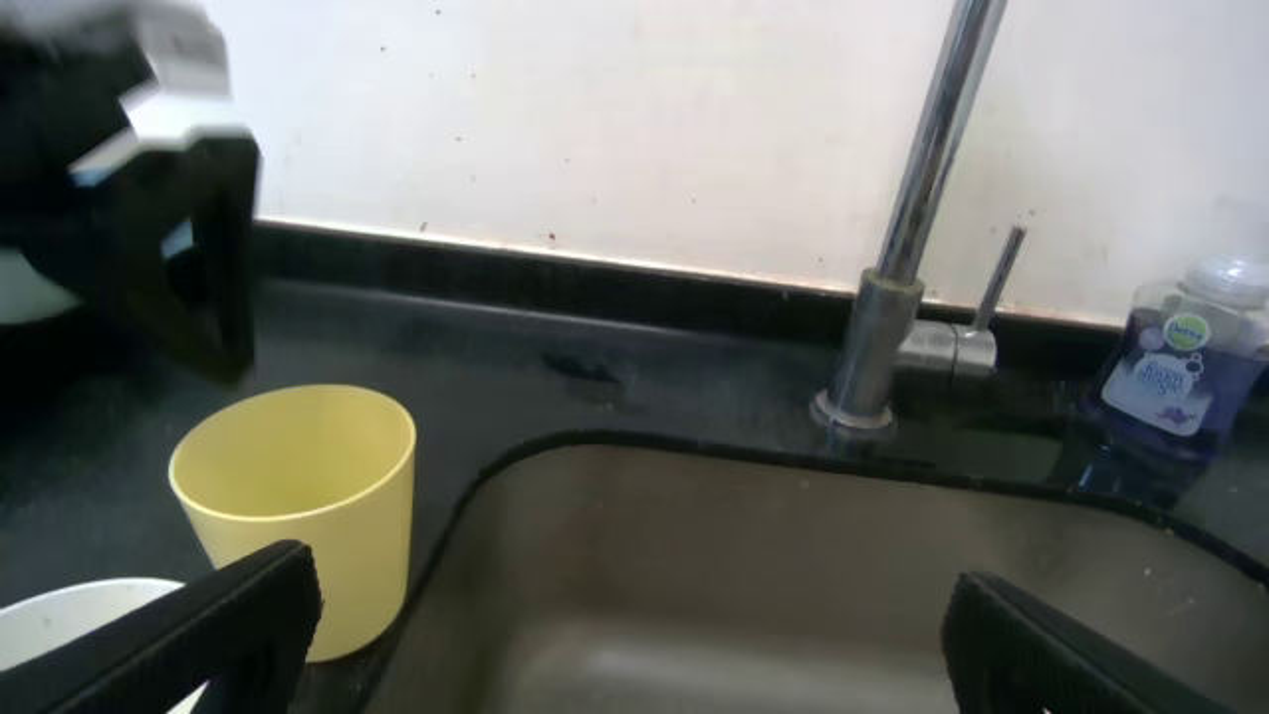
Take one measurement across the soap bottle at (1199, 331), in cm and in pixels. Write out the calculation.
Actual size: about 12.7 cm
Edge pixels: (1144, 448), (1234, 258)
Apparent size = sqrt((1234 - 1144)^2 + (448 - 258)^2) = 210 px
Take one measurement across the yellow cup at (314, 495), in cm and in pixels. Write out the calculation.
Actual size: about 10.2 cm
Edge pixels: (261, 394), (384, 630)
Apparent size = sqrt((384 - 261)^2 + (630 - 394)^2) = 266 px
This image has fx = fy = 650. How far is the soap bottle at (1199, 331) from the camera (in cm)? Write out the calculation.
Distance = focal length * actual size / apparent size = 650 * 12.7 / 210 = 39.3 cm
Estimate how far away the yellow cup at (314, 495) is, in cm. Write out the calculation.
Distance = focal length * actual size / apparent size = 650 * 10.2 / 266 = 24.9 cm
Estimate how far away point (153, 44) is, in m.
0.21
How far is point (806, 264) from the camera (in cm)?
48.9
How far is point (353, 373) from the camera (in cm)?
41.5
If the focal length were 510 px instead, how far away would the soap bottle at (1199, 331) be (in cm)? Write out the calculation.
Distance = focal length * actual size / apparent size = 510 * 12.7 / 210 = 30.8 cm
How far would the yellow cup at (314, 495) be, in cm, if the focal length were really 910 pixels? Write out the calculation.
Distance = focal length * actual size / apparent size = 910 * 10.2 / 266 = 34.9 cm
